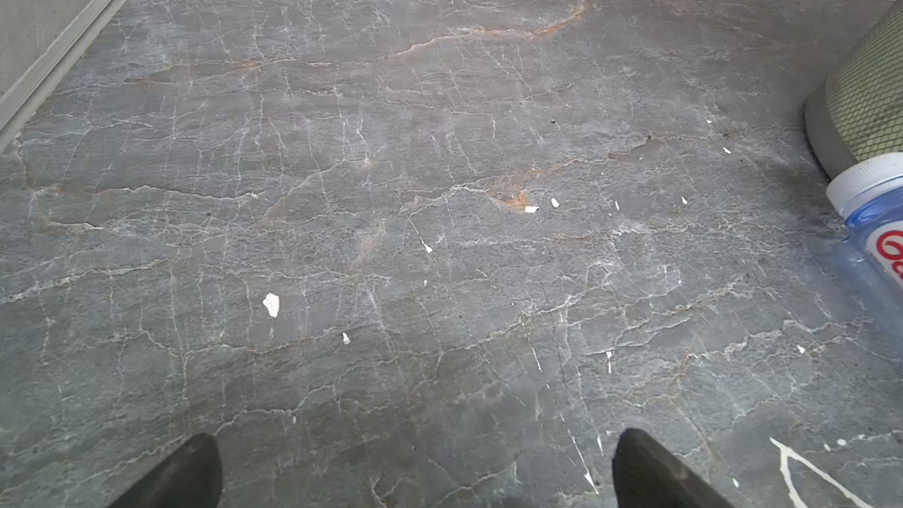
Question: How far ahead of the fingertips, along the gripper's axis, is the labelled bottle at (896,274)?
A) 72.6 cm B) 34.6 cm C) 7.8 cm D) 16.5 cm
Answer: C

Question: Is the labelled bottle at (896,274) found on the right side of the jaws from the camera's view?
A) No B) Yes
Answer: B

